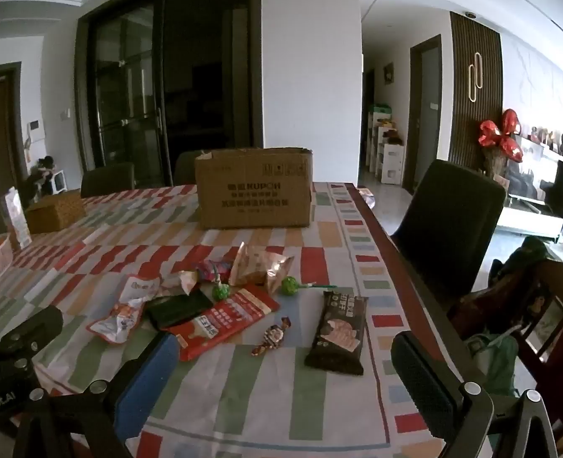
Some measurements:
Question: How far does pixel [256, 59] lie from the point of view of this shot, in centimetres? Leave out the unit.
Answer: 132.4

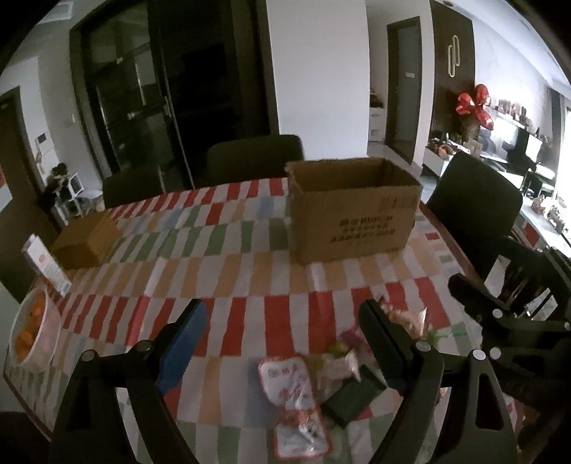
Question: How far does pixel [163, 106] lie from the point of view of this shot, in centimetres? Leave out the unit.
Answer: 116.9

